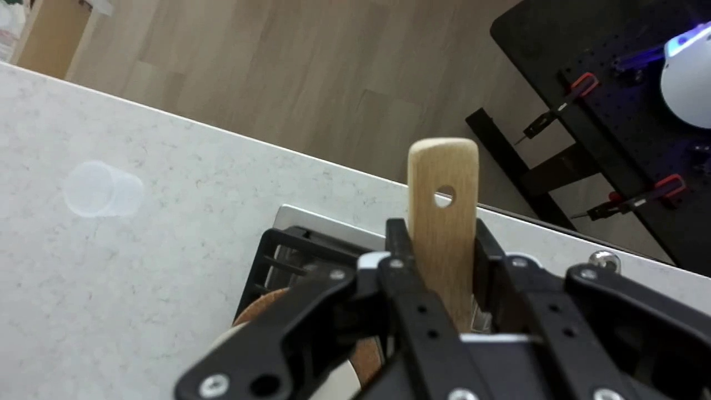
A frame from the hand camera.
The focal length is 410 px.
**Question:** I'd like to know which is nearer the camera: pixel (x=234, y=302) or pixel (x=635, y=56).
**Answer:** Closer: pixel (x=234, y=302)

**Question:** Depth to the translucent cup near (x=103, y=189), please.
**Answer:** It's roughly 56 centimetres from the lens.

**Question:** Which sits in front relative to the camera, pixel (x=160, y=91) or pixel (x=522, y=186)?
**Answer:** The closer one is pixel (x=522, y=186).

